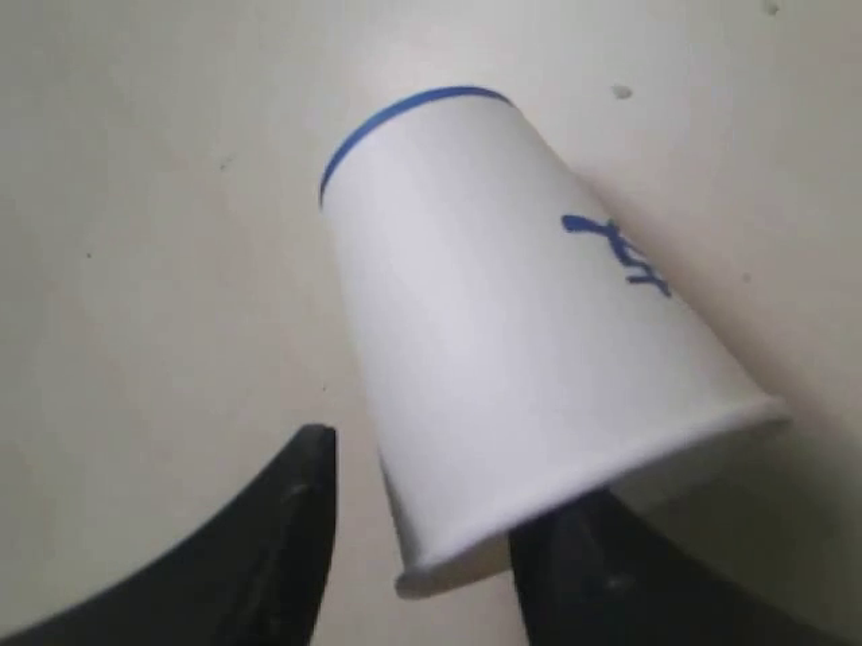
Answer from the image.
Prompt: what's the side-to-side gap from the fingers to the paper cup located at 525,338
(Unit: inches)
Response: 0.6 in to the right

